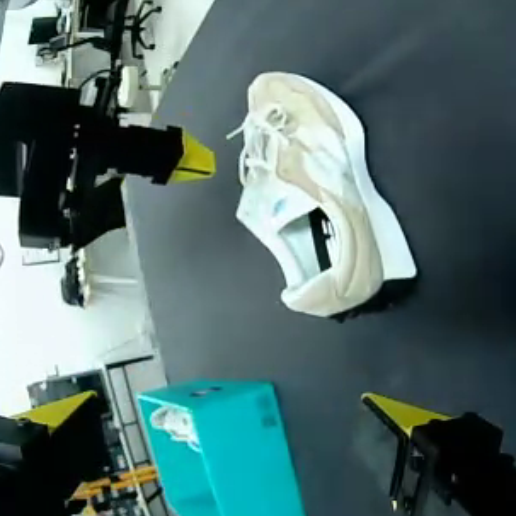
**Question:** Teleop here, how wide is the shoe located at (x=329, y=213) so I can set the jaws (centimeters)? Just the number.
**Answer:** 13.3

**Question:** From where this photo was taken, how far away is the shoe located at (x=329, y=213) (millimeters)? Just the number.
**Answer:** 288

